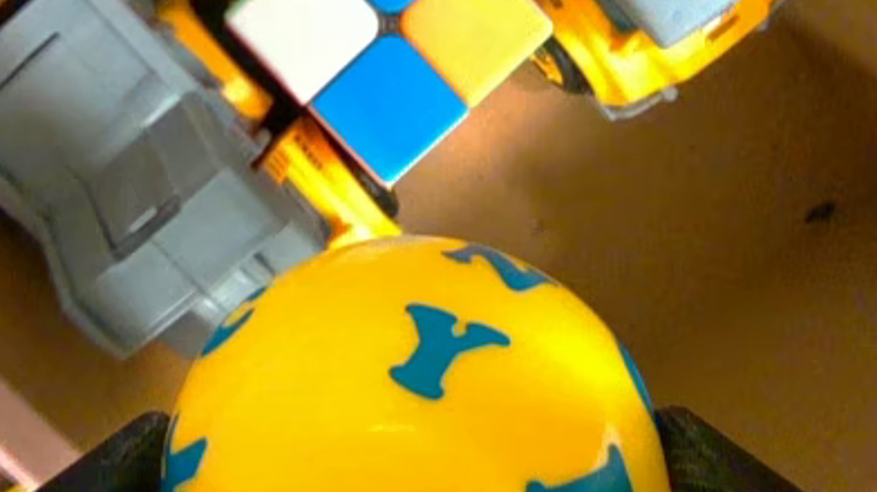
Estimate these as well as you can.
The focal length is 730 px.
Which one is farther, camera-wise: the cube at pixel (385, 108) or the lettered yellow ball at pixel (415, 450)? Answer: The cube
